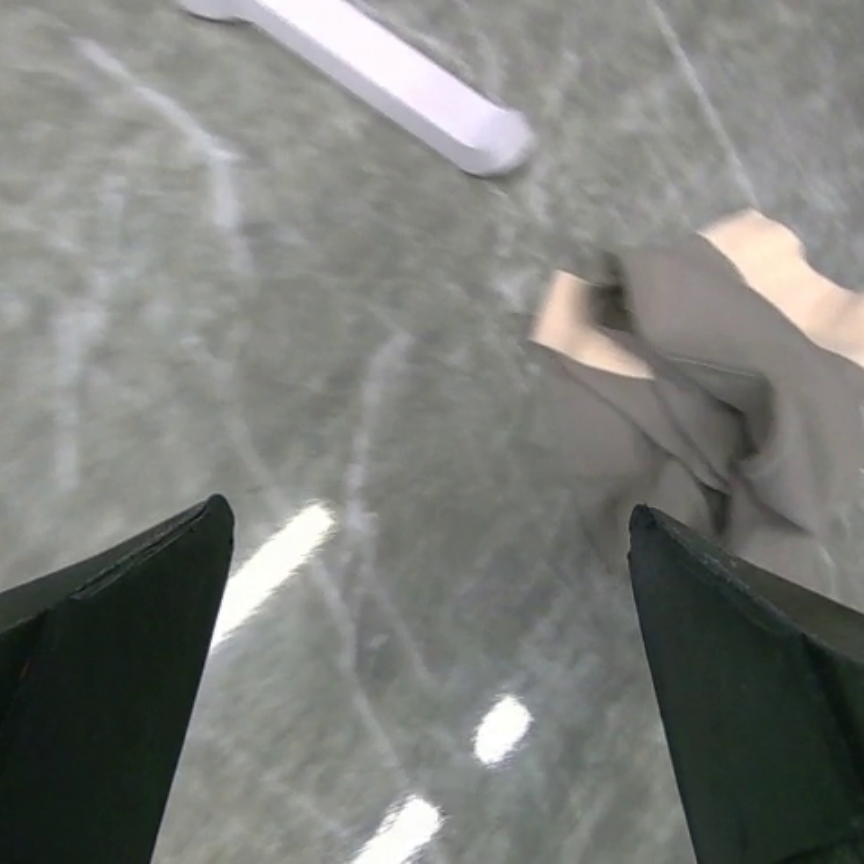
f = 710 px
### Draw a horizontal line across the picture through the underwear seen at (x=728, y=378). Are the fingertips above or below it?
The fingertips appear below the underwear seen at (x=728, y=378) in the picture.

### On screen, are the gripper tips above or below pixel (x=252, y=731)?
In the photo, the gripper tips are above pixel (x=252, y=731).

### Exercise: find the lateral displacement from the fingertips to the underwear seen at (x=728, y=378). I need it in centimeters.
Probably 13 cm to the right.

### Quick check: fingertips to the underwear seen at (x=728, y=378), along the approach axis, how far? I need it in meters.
That'd be 0.15 m.

